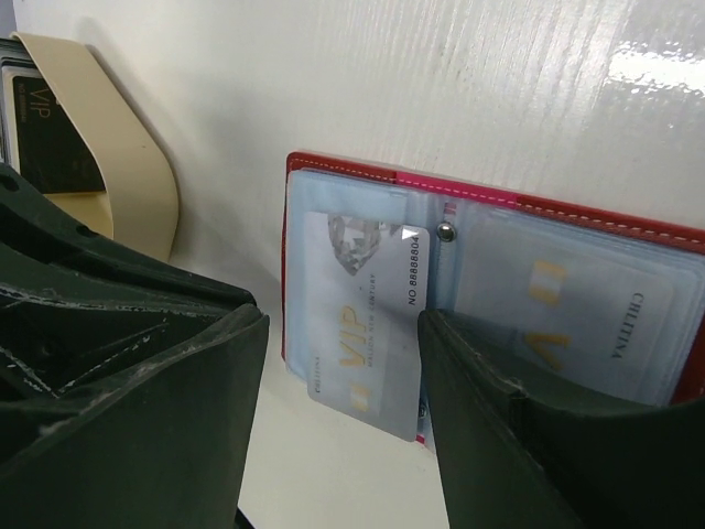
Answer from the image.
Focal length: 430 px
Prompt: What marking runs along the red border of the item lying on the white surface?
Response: A line of light-coloured stitching runs along the red border.

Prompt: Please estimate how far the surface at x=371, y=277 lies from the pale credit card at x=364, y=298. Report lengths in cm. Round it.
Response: 1cm

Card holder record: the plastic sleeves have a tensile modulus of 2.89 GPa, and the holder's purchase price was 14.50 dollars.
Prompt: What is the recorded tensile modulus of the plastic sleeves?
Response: 2.89 GPa

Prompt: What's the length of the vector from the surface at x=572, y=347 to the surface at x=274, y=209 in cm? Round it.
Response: 14cm

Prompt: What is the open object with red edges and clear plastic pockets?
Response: It is a card holder.

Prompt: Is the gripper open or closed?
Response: It is open.

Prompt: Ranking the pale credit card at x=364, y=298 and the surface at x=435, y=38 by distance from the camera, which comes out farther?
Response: the pale credit card at x=364, y=298

